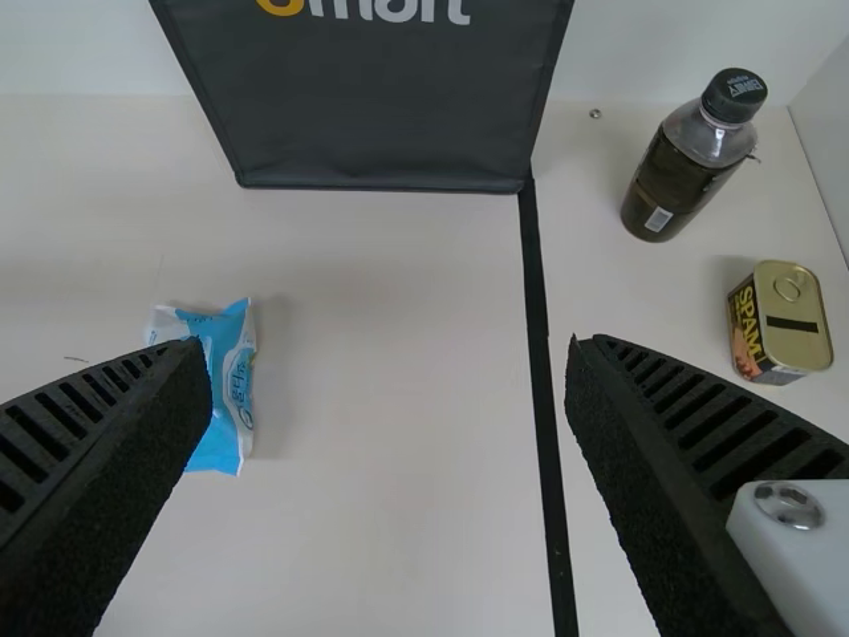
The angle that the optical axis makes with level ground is 65°.
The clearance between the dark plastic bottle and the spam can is 6.8 centimetres.
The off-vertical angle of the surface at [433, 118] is 1°.
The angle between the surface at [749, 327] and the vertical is 2°.
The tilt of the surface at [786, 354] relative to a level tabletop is 2°.
